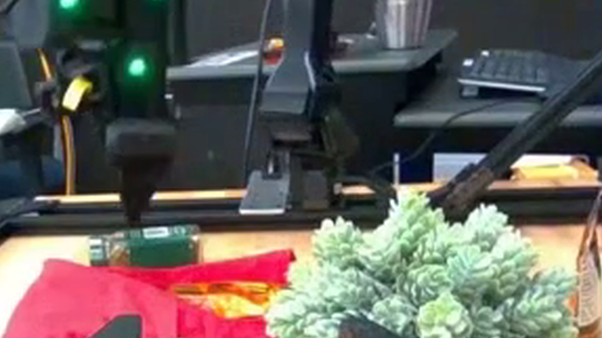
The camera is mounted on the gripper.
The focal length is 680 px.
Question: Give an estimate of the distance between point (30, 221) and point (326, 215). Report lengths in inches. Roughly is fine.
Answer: About 14 inches

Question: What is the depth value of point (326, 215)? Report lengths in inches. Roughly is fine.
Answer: About 31 inches

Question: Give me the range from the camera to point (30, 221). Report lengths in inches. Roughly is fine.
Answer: About 31 inches

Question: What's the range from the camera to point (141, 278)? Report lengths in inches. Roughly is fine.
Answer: About 23 inches

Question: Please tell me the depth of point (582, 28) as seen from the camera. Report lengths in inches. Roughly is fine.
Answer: About 114 inches

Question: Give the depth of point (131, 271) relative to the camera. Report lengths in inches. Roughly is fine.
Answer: About 22 inches

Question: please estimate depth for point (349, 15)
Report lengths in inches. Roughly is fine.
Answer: About 55 inches

